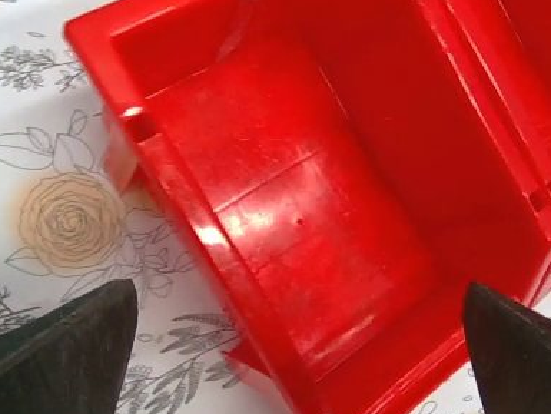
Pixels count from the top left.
Q: Let me know the depth of the point at 20,79.
A: 116 mm B: 225 mm
A: B
Q: Say whether the point at 490,83 is located less than 100 mm from the camera that shot this.
A: Yes B: No
A: B
Q: How far back from the lens is the point at 119,102?
A: 158 mm B: 376 mm C: 244 mm
A: A
